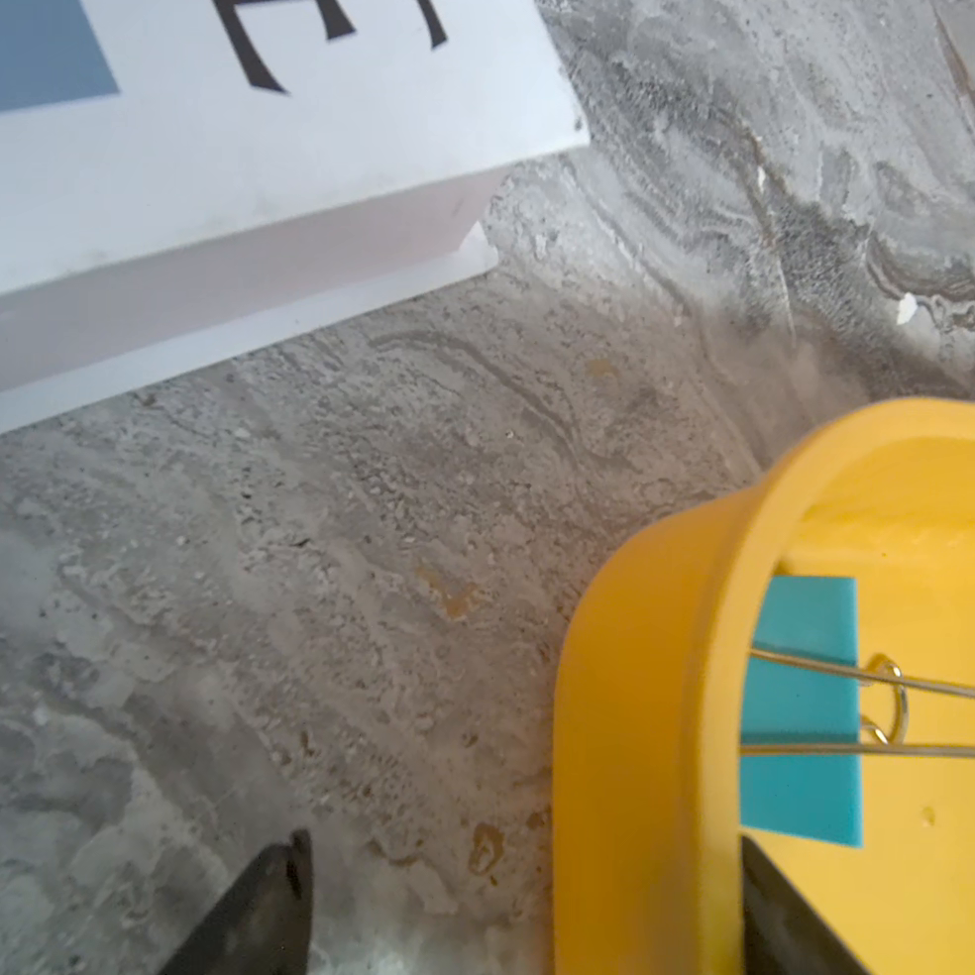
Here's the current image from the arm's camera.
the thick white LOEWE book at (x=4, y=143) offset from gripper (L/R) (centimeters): 5.8 to the left
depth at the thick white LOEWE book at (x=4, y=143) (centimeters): 7.6
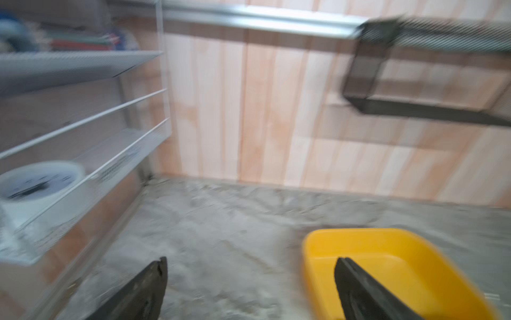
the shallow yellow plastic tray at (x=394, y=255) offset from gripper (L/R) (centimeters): 28.2 to the right
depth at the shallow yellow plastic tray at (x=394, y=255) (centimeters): 35.2
